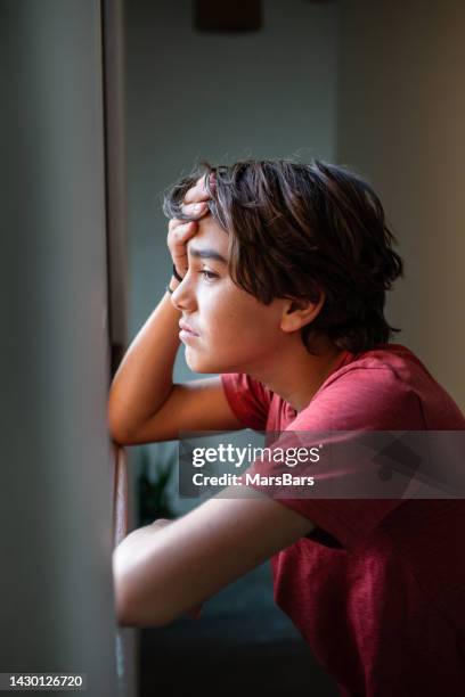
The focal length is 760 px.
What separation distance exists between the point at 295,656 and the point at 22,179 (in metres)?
0.62

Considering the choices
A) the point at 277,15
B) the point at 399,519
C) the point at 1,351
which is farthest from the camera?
the point at 277,15

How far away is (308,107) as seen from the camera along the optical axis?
2.47ft

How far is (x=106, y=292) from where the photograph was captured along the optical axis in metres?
0.78

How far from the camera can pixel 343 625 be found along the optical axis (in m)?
0.71

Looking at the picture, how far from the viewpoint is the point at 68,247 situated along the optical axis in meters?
0.49

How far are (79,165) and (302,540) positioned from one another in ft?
1.32

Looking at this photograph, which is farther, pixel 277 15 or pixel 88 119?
pixel 277 15

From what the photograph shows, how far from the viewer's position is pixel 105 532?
1.78 feet

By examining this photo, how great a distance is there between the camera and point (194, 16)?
0.74m

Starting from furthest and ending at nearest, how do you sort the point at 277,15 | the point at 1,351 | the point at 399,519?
the point at 277,15, the point at 399,519, the point at 1,351

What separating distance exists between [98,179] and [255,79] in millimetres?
248

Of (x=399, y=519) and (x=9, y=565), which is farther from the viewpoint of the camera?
(x=399, y=519)

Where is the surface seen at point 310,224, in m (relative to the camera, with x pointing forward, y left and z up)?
(0.62, -0.06, 0.10)

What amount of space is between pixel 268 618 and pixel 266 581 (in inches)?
2.0

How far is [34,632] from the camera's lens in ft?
1.66

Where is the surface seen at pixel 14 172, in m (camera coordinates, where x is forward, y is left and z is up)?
(0.44, 0.13, 0.10)

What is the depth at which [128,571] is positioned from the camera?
0.53 m

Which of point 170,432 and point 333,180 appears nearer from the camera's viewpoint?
point 333,180

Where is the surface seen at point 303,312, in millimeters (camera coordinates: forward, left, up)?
(660, -62, 31)

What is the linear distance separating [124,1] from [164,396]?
402 millimetres

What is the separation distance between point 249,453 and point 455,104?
38 centimetres

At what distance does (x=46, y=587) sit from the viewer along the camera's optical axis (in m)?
0.49
